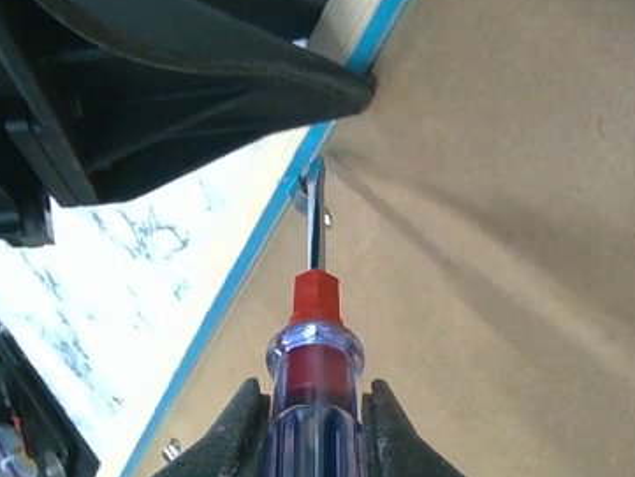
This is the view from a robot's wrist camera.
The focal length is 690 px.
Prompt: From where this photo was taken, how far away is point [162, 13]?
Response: 5.4 inches

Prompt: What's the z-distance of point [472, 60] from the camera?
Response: 7.0 inches

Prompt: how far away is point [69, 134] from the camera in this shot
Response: 6.0 inches

